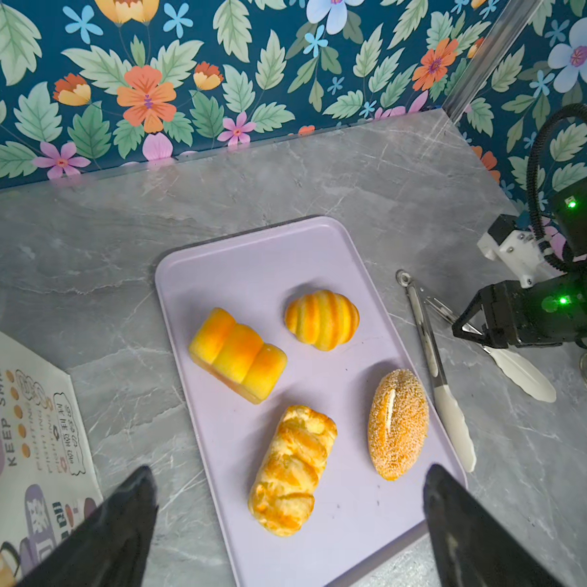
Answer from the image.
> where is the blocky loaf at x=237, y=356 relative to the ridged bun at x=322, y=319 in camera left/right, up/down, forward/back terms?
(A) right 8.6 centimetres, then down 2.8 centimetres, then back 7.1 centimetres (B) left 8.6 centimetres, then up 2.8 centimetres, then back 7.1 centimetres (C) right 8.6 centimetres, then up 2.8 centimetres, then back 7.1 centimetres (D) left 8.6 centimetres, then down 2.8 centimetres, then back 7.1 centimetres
D
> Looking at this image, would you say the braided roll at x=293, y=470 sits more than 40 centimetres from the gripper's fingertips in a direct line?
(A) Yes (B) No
B
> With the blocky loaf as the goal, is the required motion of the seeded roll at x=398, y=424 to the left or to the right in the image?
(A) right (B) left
B
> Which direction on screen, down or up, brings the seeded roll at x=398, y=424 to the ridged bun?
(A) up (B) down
A
